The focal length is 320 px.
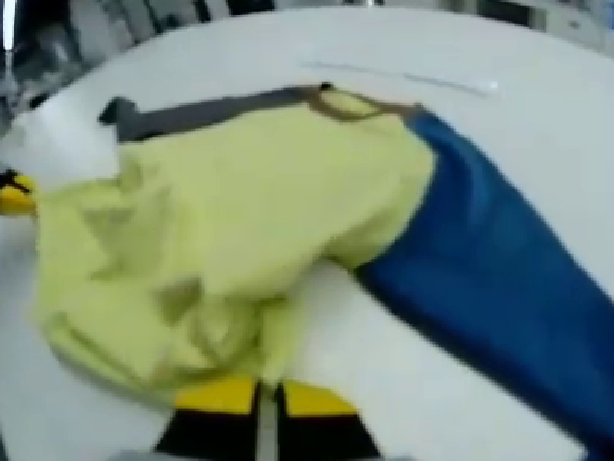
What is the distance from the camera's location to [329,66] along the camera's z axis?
44.6 centimetres

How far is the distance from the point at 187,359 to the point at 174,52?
1048 mm

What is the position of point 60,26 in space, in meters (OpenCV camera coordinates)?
(-3.963, -3.506, 3.288)

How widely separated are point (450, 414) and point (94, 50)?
242.68 inches

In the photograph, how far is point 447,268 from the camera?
170mm

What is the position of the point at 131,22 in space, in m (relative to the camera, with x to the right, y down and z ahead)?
(-2.967, -3.773, 4.135)

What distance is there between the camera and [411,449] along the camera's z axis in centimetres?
11.3

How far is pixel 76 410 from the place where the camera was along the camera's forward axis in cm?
13.6

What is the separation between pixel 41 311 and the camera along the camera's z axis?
0.560 ft

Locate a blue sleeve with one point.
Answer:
(509,292)

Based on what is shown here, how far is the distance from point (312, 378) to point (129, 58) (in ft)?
4.996

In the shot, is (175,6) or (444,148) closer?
(444,148)

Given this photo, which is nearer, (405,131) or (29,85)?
(405,131)

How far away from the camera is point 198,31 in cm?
115.8

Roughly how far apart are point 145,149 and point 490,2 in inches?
125.99

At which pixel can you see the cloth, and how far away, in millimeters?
(75, 233), 219 millimeters

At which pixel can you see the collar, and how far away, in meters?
(347, 105), 0.319 meters

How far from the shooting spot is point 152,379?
0.131 m

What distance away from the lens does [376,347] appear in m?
0.152

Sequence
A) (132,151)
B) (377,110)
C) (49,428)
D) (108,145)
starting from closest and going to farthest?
(49,428)
(132,151)
(377,110)
(108,145)
